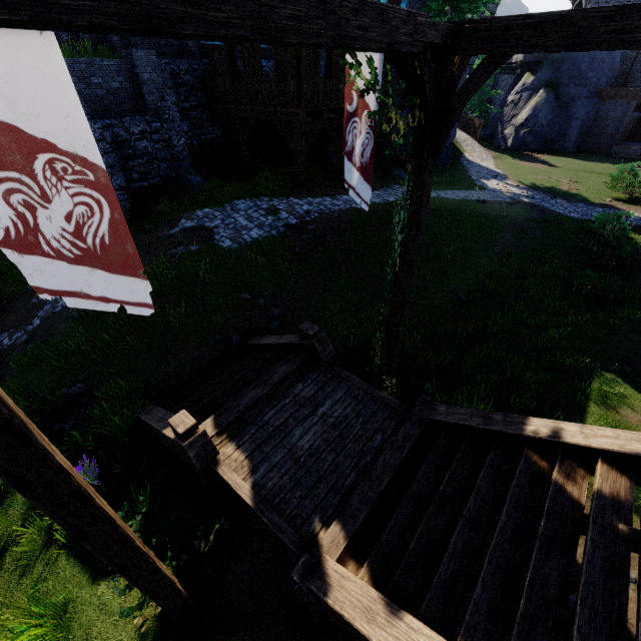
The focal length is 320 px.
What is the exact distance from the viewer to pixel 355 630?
10.6 ft

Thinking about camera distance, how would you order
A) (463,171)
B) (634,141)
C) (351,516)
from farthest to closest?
1. (634,141)
2. (463,171)
3. (351,516)

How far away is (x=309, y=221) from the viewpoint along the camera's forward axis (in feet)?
40.8

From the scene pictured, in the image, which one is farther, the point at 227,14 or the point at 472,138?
the point at 472,138

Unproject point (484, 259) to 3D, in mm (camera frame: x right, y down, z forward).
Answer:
(7768, -2874, 15203)

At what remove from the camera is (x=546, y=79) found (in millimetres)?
35969

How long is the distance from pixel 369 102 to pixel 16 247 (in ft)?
13.8

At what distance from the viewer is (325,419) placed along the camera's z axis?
5.75 m

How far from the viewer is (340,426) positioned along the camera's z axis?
5633mm

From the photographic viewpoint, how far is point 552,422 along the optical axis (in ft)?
14.4

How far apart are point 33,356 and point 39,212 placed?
904 cm

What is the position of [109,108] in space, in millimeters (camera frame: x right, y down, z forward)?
(-8675, -8716, 13188)

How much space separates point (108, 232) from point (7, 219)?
1.89ft

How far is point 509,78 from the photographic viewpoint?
141 feet

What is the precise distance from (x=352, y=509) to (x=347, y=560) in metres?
0.58

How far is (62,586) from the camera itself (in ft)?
15.6

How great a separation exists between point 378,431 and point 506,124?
4726cm

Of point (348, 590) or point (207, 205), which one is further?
point (207, 205)

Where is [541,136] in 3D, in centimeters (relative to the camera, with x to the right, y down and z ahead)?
(2487, -2070, 3609)

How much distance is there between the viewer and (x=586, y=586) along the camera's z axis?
2871 mm

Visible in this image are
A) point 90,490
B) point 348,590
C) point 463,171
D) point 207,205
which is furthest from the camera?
point 463,171

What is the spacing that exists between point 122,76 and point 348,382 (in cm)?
1566
